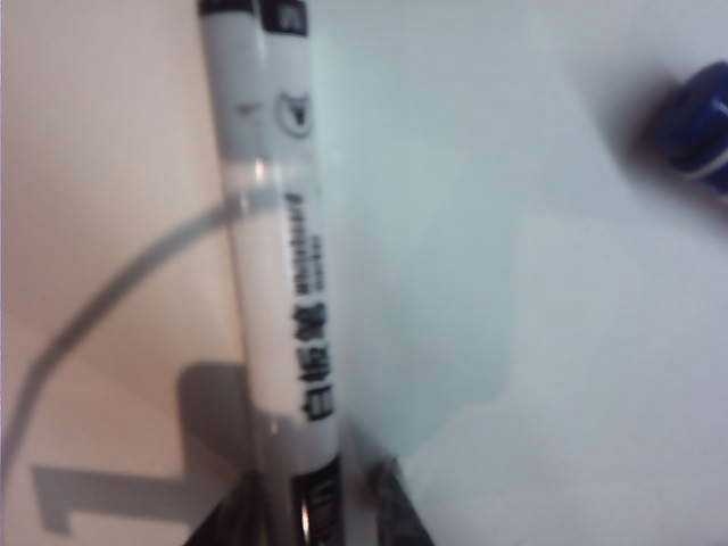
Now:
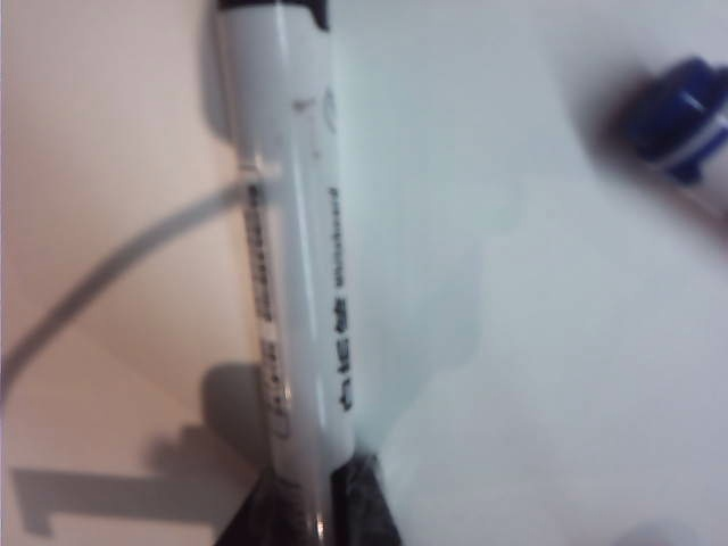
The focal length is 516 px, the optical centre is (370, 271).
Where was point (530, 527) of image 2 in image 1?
out of view
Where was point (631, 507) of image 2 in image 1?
out of view
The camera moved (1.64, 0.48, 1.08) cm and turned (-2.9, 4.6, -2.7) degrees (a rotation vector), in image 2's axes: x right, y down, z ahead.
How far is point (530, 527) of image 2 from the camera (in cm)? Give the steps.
Match in image 1: out of view, so can't triangulate
Estimated depth: about 9.7 cm
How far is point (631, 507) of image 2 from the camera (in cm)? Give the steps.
Match in image 1: out of view, so can't triangulate
Estimated depth: about 9.4 cm
